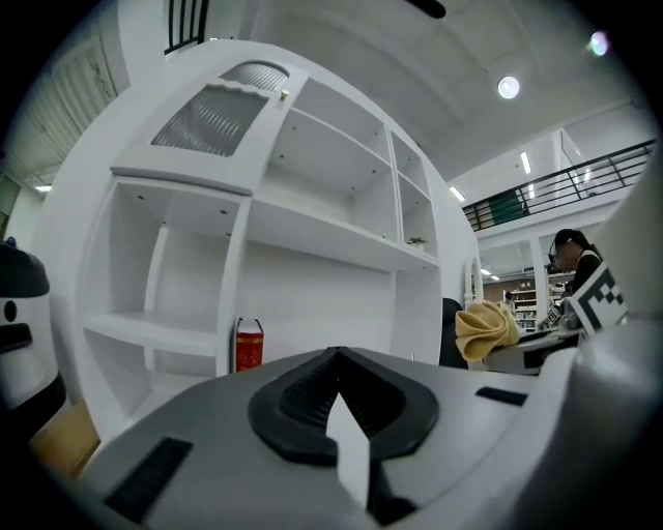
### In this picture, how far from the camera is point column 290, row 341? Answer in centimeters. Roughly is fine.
approximately 47 cm

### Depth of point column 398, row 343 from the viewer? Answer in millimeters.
approximately 673 mm

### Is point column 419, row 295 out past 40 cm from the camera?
yes

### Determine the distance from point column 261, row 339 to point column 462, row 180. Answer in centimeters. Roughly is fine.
approximately 521 cm

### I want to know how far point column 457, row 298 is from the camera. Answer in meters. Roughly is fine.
approximately 1.08 m

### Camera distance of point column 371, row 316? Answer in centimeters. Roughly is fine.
approximately 66 cm

